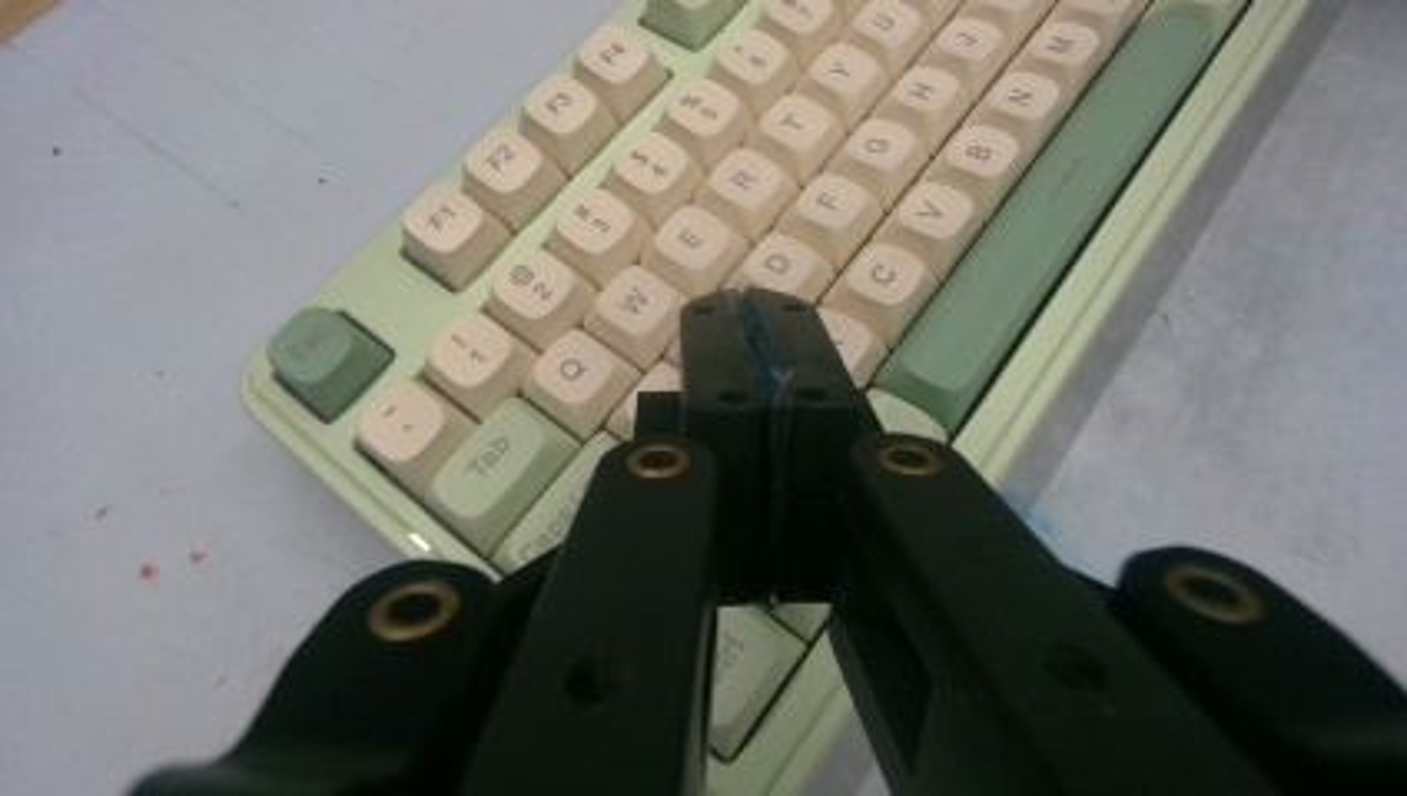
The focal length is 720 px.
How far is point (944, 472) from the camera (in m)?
0.076
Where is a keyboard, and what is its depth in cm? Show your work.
Pixel: (695, 217)
Edge pixels: (263, 347), (1198, 165)
Size in pixels = sqrt((1198 - 263)^2 + (347 - 165)^2) = 953 px
True size: about 20.1 cm
Distance from the camera = focal length * true size / size in pixels = 720 * 20.1 / 953 = 15.2 cm
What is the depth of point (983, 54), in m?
0.164
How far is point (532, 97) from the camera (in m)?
0.164
